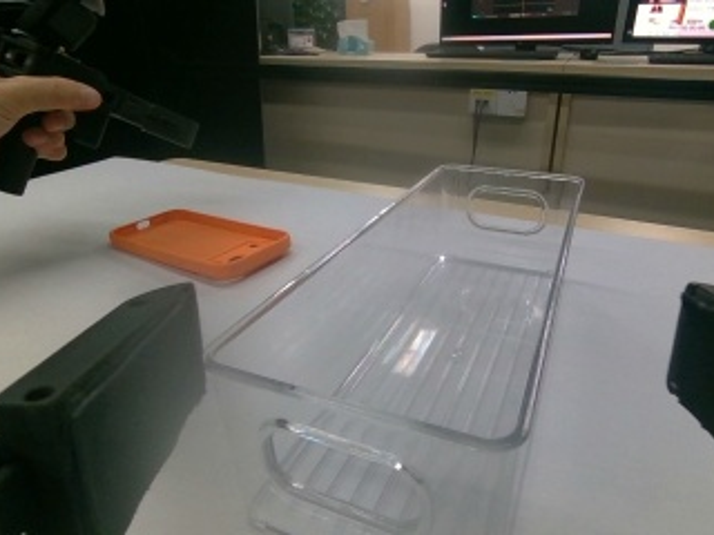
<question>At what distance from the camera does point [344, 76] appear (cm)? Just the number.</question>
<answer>164</answer>
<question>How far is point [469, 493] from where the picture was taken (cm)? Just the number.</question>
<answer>13</answer>
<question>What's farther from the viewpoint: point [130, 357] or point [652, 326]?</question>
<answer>point [652, 326]</answer>
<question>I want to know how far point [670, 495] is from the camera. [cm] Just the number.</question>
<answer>18</answer>
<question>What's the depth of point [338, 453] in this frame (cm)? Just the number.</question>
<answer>21</answer>
